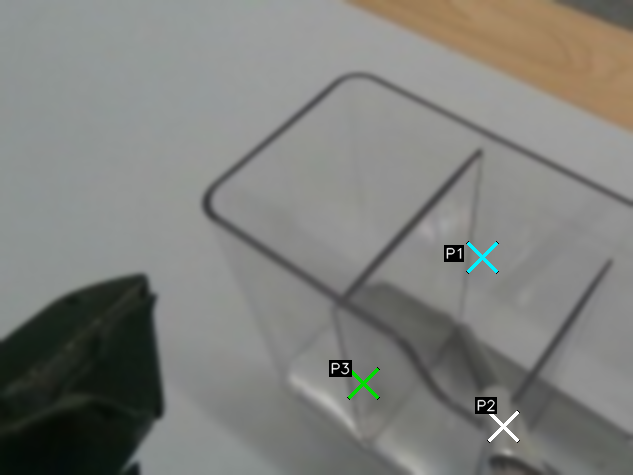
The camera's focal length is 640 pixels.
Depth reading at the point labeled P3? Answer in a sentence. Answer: That's 161 millimetres.
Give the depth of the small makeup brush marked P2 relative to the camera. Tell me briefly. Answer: Estimated at 126 millimetres.
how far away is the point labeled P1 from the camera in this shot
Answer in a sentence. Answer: Its depth is about 197 millimetres.
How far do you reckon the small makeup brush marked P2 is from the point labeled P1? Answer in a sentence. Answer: The distance is about 80 millimetres.
